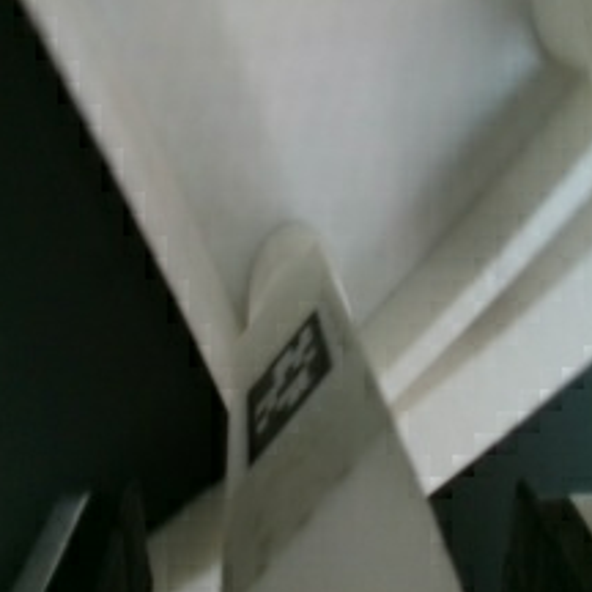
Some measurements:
Which of the spot at pixel (516, 300) and the spot at pixel (121, 423) is at the greater distance from the camera?
Answer: spot at pixel (121, 423)
Which of the spot at pixel (105, 448) and the spot at pixel (497, 415) is at the greater distance from the camera?
Answer: spot at pixel (105, 448)
Estimate the camera's range to the spot at pixel (176, 368). [cm] Digits only.
Answer: 16.3
what is distance of the spot at pixel (459, 245) to the camera
[cm] Digits only.
Answer: 15.6
how far away is the spot at pixel (185, 565) from the camera in this shot
[cm] Digits only.
Answer: 16.0
